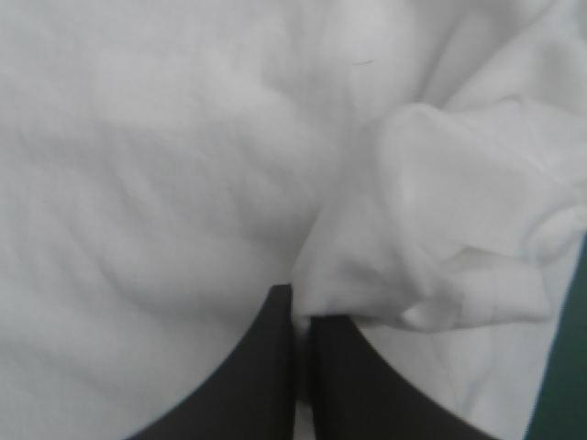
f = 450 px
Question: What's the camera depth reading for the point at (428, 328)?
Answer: 5.3 inches.

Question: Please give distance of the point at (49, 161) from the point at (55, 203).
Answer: 0.6 inches.

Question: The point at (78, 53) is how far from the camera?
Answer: 6.5 inches.

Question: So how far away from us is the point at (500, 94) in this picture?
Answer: 5.3 inches.

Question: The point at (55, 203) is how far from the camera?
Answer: 6.8 inches.

